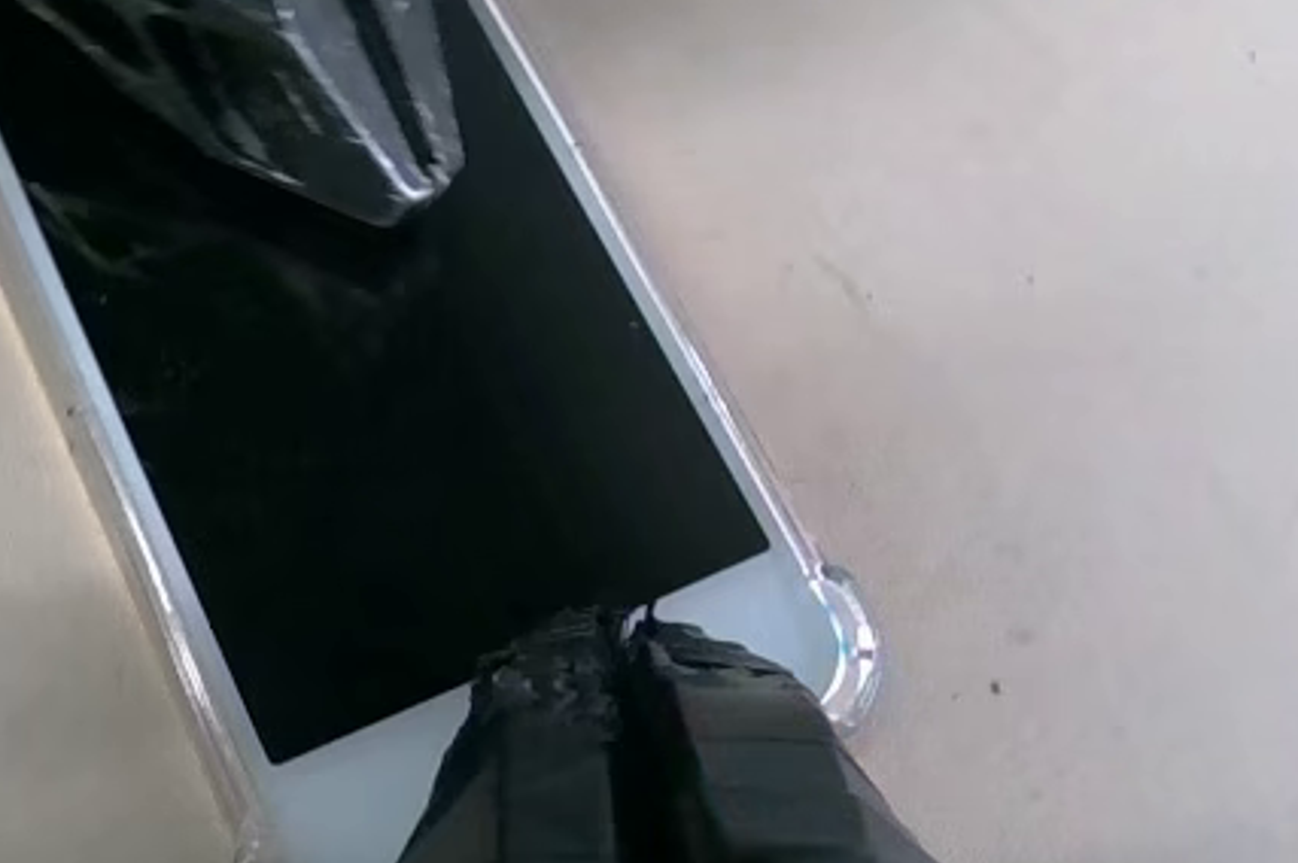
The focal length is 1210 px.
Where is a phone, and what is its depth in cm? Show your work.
Position in the image: (369, 451)
Edges: (58, 416), (594, 184)
Size in the image = sqrt((594 - 58)**2 + (416 - 184)**2) = 584 px
Actual size ~ 5.3 cm
Distance from the camera = focal length * actual size / size in the image = 1210 * 5.3 / 584 = 11.0 cm
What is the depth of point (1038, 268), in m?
0.126
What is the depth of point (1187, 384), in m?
0.124
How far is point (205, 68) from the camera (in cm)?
9.9
